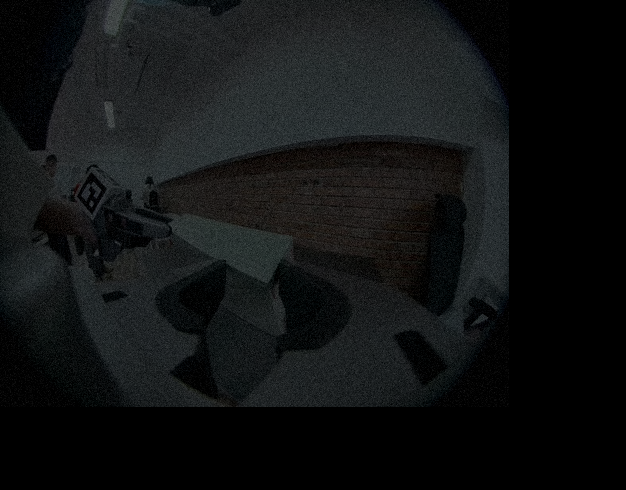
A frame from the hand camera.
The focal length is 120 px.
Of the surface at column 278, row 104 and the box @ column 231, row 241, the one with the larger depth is the surface at column 278, row 104.
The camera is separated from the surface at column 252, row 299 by 0.104 m.
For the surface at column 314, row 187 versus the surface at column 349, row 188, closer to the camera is the surface at column 349, row 188.
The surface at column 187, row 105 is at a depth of 1.663 m.
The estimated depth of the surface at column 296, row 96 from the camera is 0.612 m.
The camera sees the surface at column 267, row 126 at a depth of 0.756 m.
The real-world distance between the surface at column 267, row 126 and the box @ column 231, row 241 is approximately 0.856 m.
